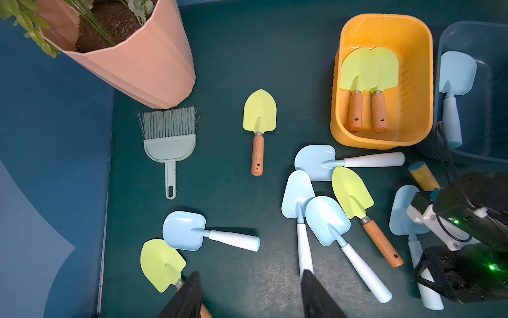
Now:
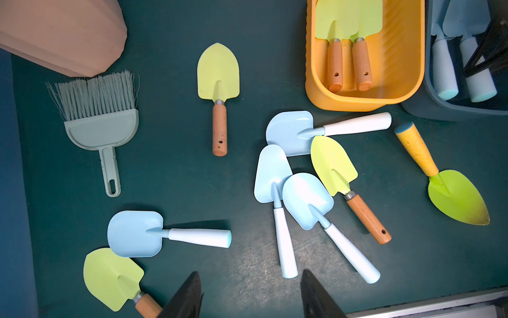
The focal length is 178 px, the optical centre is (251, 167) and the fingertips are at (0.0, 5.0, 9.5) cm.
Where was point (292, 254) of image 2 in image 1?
[311, 266]
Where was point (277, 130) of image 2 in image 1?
[304, 159]
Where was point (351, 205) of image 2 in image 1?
[366, 229]
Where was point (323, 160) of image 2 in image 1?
[343, 187]
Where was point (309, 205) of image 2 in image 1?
[328, 225]
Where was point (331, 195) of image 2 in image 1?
[348, 218]
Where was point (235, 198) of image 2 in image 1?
[265, 211]
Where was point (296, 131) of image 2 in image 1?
[320, 161]
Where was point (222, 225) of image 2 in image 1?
[252, 232]
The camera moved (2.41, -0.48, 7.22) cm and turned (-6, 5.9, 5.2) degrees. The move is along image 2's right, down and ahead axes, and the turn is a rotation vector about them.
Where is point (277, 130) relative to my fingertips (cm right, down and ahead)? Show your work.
Match in image 1: (304, 159)
Lens distortion: small
Without the rotation = (304, 159) rotated by (6, -5.9, -5.2) degrees = (283, 137)
Disparity in y = 137 − 130 = 7 px, too small to triangulate
Estimated depth ≈ 30.0 cm
Right of the camera ≈ 4.4 cm
Down from the camera ≈ -5.9 cm
From the fingertips = (right, down, depth) − fingertips = (4.4, -5.9, 30.0) − (0.0, 5.0, 9.5) = (4.4, -10.9, 20.5) cm
Would the fingertips close on that exact spot? no
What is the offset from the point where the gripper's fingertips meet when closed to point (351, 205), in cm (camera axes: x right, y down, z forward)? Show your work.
Match in image 1: (366, 229)
Lens distortion: small
Without the rotation = (366, 229) rotated by (6, -5.9, -5.2) degrees = (343, 197)
Disparity in x = 343 − 351 = -8 px, too small to triangulate
Estimated depth ≈ 29.6 cm
Right of the camera ≈ 16.7 cm
Down from the camera ≈ 5.8 cm
From the fingertips = (right, down, depth) − fingertips = (16.7, 5.8, 29.6) − (0.0, 5.0, 9.5) = (16.7, 0.8, 20.1) cm
Would the fingertips close on that exact spot? no
